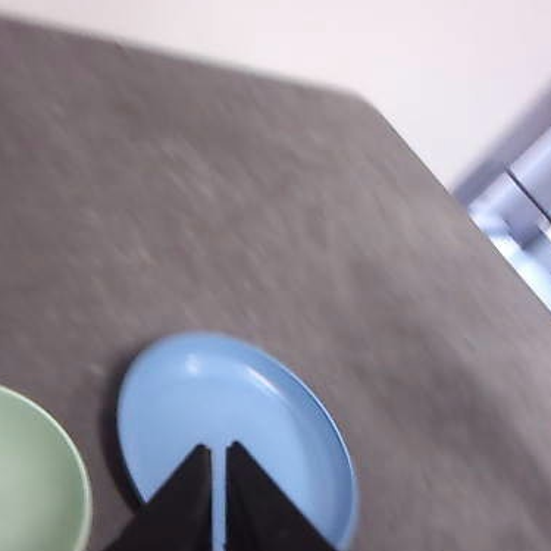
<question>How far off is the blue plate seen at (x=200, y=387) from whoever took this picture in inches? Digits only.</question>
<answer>21.1</answer>
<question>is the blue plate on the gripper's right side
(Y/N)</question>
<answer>N</answer>
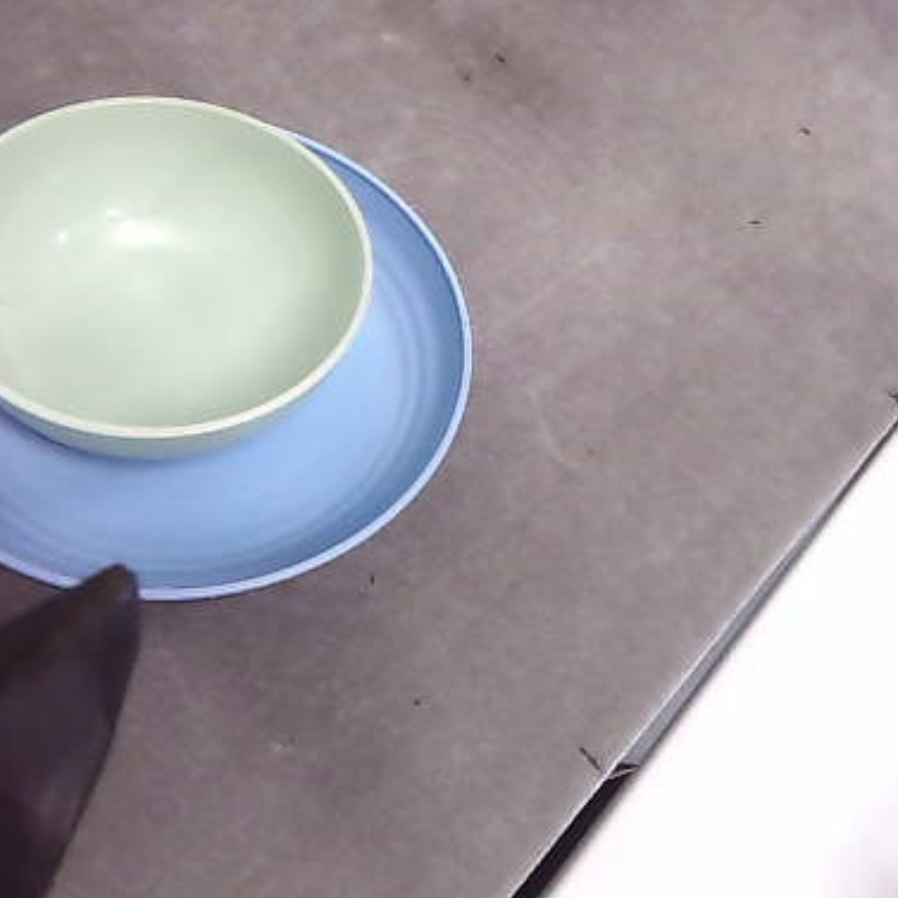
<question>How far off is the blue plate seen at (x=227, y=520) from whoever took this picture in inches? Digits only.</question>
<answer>14.4</answer>
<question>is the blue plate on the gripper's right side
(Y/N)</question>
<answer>N</answer>
